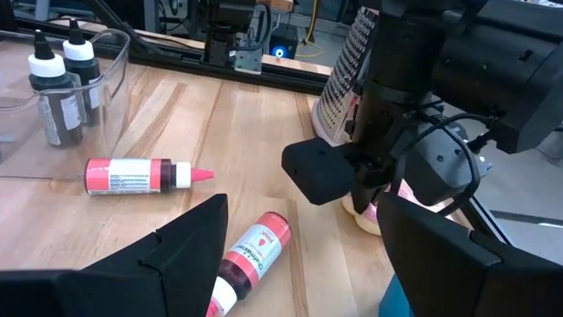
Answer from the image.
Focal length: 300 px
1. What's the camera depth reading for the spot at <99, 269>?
60 mm
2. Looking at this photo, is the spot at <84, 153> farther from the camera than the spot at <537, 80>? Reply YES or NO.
YES
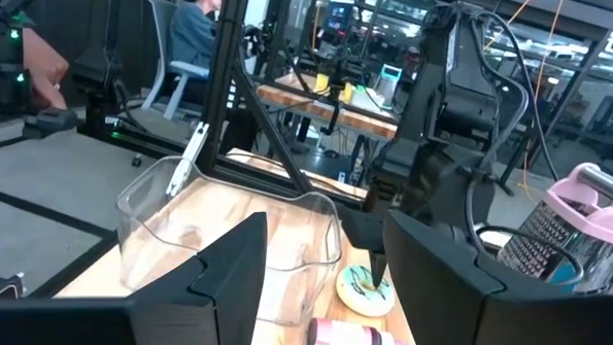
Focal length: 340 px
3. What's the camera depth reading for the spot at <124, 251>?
360 mm
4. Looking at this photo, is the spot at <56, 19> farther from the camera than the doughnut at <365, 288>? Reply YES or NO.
YES
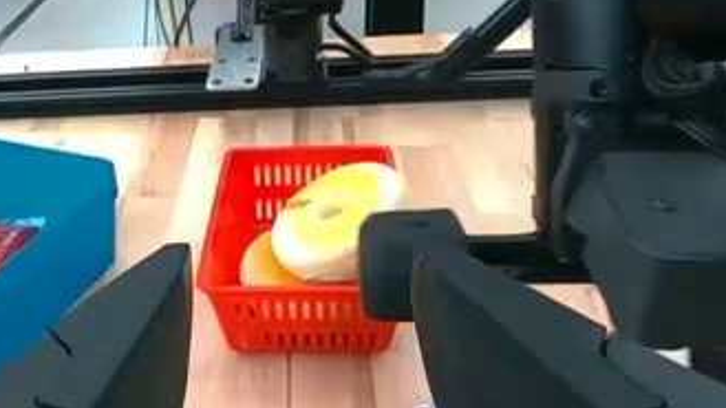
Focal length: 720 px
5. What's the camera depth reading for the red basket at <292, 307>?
380 mm
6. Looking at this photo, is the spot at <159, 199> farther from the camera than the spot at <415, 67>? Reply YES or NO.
NO
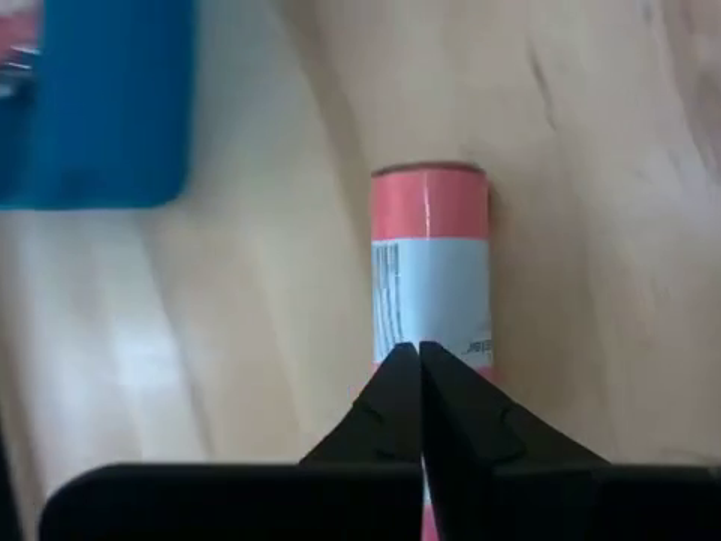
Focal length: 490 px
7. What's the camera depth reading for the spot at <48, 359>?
243 mm
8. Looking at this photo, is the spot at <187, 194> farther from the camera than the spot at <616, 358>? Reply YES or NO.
YES
